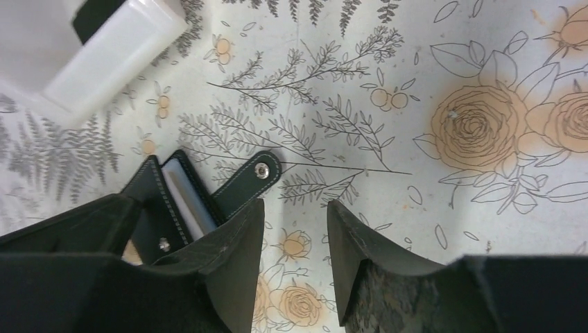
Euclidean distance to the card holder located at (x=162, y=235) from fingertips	4.5 inches
